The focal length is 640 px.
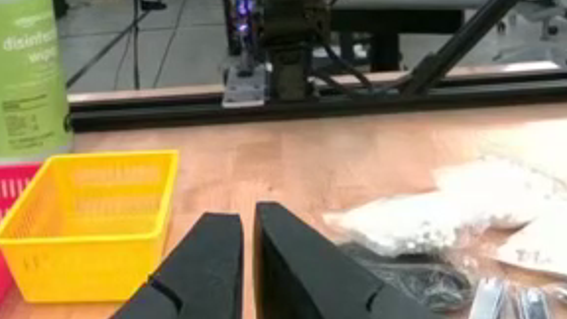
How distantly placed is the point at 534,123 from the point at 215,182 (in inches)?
13.63

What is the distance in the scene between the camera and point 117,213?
0.537 m

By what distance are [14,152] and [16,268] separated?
282 millimetres

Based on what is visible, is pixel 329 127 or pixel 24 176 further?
pixel 329 127

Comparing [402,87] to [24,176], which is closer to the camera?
[24,176]

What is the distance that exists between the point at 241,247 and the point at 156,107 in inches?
29.07

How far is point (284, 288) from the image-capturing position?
0.086 meters

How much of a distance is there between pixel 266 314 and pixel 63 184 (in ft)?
1.547

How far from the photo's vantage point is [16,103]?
2.093 feet

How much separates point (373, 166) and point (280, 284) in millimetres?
547

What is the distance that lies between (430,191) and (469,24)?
0.277 meters

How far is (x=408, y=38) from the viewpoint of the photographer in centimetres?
123.6

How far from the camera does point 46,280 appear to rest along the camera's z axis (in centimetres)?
41.8

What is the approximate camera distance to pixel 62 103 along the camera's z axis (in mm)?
685

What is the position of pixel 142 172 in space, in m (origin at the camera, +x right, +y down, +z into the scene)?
(-0.121, 0.011, 0.536)

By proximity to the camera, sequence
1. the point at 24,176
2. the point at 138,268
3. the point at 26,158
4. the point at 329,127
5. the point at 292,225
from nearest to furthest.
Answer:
the point at 292,225 → the point at 138,268 → the point at 24,176 → the point at 26,158 → the point at 329,127

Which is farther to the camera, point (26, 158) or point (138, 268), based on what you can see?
point (26, 158)

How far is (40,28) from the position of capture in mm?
633

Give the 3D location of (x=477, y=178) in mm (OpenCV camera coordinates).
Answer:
(165, 15, 592)

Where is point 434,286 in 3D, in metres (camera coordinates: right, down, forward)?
(0.094, 0.081, 0.439)

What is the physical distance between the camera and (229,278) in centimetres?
7.8

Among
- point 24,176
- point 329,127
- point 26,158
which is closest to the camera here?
point 24,176

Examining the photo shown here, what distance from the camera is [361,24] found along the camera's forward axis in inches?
46.29
